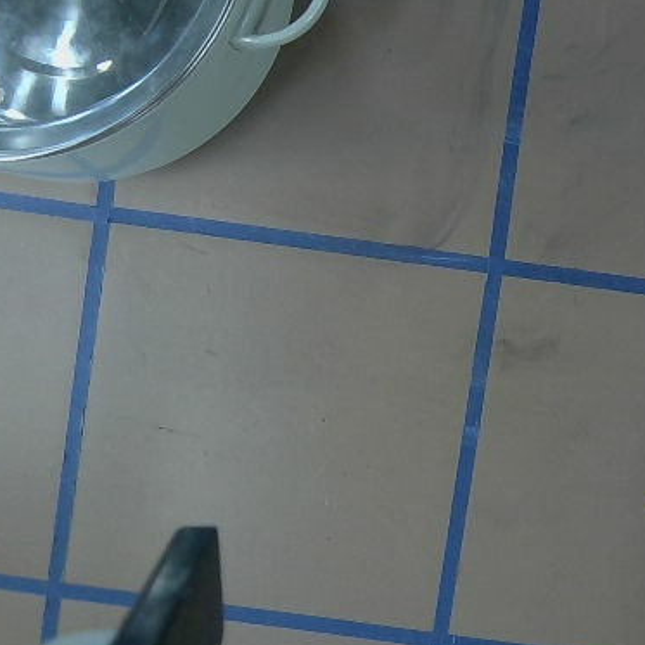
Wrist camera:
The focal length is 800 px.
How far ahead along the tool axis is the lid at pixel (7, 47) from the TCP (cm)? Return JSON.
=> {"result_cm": 26.0}
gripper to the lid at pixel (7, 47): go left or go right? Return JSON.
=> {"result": "left"}
